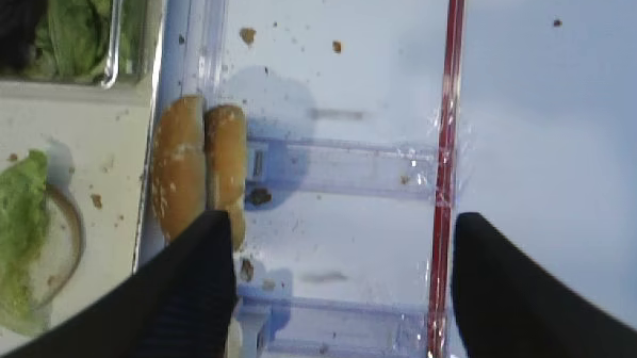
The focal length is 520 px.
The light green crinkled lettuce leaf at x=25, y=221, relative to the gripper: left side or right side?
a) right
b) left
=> b
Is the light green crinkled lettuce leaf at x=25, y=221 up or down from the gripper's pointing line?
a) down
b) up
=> a
